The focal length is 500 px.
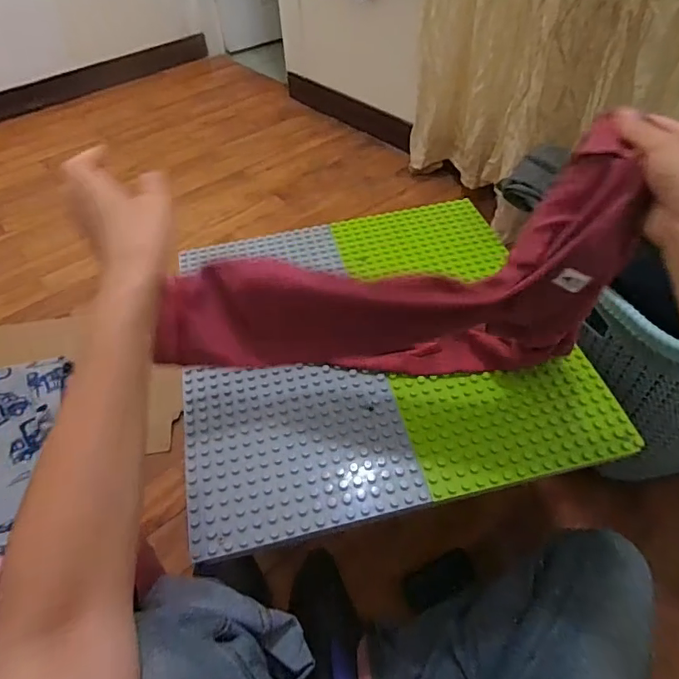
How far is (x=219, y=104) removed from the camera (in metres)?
1.81

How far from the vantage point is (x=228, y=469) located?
55.7cm

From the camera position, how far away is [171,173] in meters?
1.53

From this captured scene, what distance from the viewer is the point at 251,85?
6.287 ft

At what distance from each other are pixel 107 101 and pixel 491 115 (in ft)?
4.78

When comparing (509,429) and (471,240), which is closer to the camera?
(509,429)

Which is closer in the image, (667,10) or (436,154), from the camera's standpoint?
(667,10)

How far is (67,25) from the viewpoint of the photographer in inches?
78.70

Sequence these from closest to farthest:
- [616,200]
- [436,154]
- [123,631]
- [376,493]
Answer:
[123,631], [616,200], [376,493], [436,154]

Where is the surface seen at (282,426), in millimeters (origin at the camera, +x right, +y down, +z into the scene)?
(-68, 104, 593)

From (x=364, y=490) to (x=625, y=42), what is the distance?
0.91 meters

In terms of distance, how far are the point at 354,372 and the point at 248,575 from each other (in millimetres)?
388

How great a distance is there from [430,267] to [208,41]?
6.453 feet

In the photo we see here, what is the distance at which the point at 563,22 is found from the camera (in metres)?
0.97

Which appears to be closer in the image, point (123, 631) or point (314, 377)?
point (123, 631)

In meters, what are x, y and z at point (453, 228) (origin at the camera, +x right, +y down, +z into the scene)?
(0.188, -0.183, 0.822)

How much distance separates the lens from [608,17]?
0.92 metres

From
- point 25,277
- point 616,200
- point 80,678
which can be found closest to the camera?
point 80,678

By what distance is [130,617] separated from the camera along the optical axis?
31.1cm

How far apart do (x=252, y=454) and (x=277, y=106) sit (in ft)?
5.12

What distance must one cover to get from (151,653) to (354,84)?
165.1 cm

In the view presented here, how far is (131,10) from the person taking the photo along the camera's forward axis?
6.703 ft

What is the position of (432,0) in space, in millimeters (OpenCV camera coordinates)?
(217, -793, 1164)
